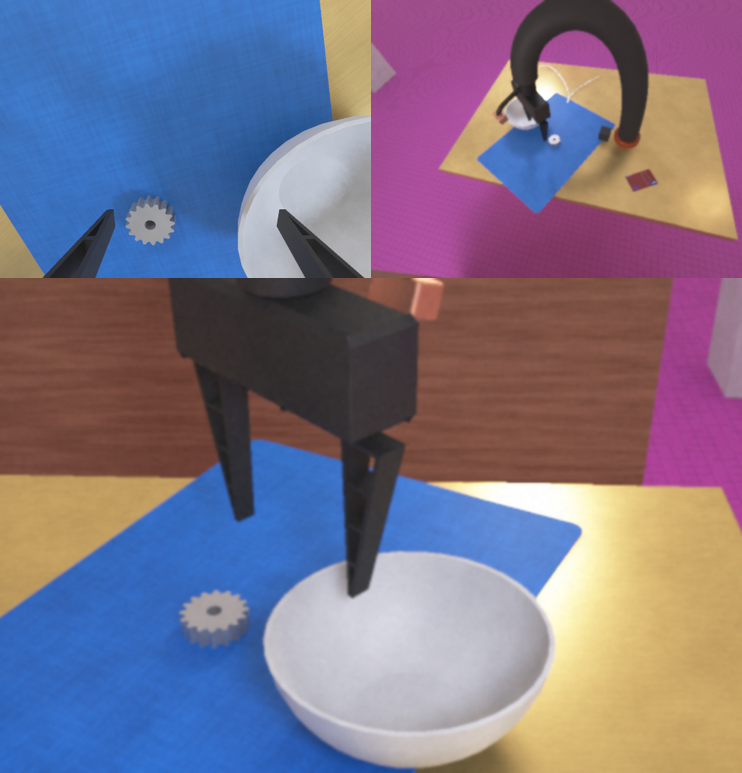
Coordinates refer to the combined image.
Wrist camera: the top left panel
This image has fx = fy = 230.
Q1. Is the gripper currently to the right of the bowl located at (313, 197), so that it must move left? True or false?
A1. false

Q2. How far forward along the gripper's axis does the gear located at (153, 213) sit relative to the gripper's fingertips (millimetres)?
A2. around 45 mm

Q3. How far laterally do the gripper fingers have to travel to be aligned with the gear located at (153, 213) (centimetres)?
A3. left 3.4 cm

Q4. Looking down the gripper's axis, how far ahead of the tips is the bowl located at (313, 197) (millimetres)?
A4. around 50 mm

